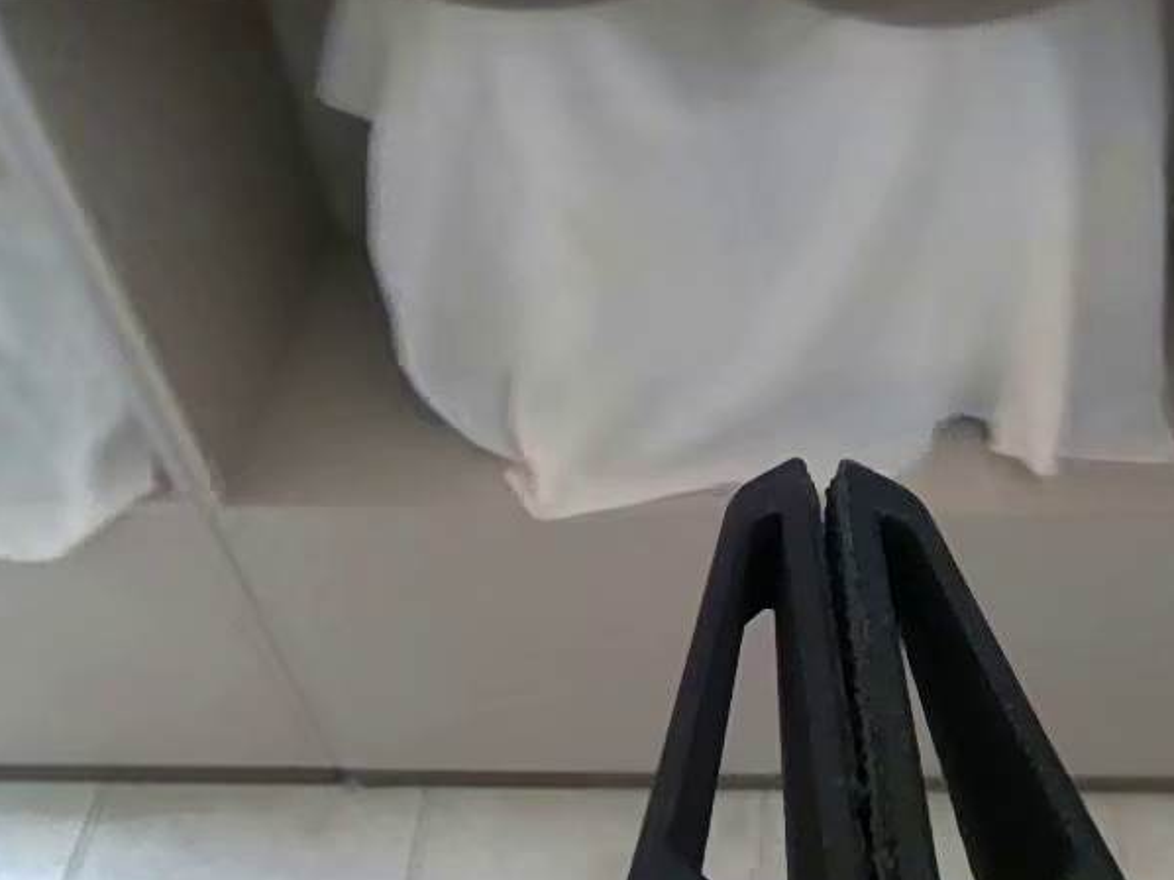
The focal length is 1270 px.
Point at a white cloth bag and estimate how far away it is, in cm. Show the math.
Location: (768, 222)
Opposite edges: (373, 252), (1165, 226)
Apparent size = √((1165 − 373)² + (252 − 226)²) = 792 px
Actual size ≈ 53.7 cm
Depth = focal length × actual size ÷ apparent size = 1270 × 53.7 ÷ 792 = 86.1 cm
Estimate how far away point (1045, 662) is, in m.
1.05
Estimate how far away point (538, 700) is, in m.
1.12
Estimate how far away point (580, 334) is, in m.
0.88
